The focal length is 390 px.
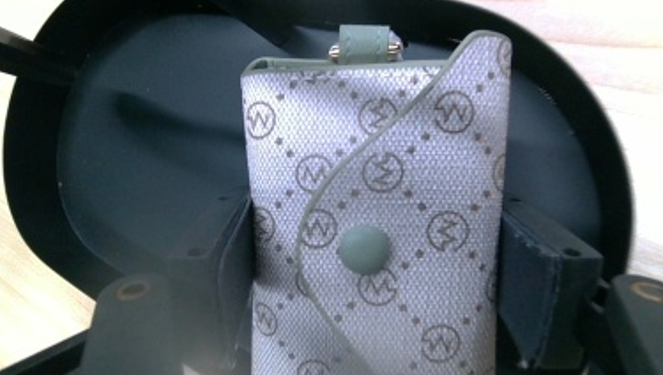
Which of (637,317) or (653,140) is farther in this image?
(653,140)

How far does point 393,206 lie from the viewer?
0.08 metres

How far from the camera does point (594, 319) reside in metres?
0.06

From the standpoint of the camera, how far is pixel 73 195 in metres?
0.23

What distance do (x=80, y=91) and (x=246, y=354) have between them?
19.2cm

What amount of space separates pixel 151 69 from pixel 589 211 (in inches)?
8.49

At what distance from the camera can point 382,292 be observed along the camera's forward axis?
81 millimetres

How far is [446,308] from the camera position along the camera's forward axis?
0.08 meters

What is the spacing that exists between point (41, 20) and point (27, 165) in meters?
0.12

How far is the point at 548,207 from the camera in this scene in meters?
0.13

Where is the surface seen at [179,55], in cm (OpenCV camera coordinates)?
(-8.1, -7.0, 20.4)

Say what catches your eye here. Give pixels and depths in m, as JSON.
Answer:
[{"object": "small grey pouch", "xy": [379, 218], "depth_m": 0.080}]

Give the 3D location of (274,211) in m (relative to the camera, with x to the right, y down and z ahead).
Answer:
(-0.012, 0.005, 0.084)

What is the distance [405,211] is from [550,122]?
8.1 cm

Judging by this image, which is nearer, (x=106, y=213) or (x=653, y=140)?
(x=653, y=140)

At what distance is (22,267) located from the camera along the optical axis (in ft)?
0.80

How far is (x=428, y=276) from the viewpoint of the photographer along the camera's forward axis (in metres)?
0.08

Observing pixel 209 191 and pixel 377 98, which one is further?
pixel 209 191
